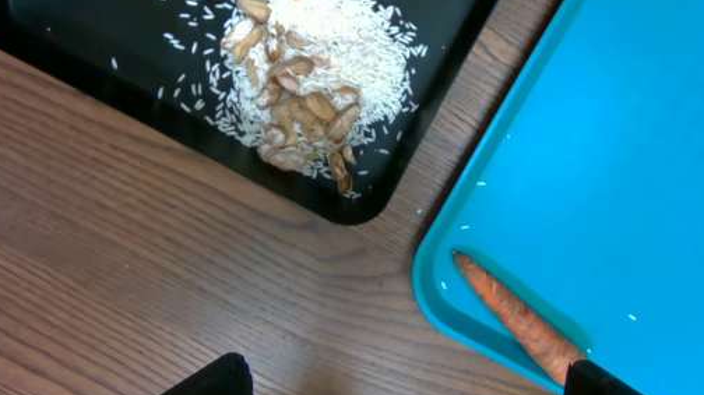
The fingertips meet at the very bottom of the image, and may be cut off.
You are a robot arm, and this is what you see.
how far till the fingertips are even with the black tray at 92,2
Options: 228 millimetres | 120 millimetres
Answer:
228 millimetres
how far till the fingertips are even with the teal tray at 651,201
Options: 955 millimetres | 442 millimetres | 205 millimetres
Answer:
205 millimetres
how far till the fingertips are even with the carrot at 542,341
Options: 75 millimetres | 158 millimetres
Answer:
158 millimetres
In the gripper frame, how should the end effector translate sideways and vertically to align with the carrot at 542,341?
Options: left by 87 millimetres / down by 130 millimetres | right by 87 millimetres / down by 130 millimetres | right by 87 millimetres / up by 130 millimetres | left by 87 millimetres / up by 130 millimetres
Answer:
right by 87 millimetres / down by 130 millimetres
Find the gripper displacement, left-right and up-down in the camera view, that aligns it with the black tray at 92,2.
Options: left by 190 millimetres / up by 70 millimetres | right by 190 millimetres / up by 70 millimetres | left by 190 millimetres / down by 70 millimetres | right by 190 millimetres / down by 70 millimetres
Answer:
left by 190 millimetres / up by 70 millimetres
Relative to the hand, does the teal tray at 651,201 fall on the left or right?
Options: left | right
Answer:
right
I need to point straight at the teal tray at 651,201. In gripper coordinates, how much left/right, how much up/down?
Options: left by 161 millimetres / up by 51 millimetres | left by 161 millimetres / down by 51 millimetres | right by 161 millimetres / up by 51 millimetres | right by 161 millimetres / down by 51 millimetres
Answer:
right by 161 millimetres / down by 51 millimetres
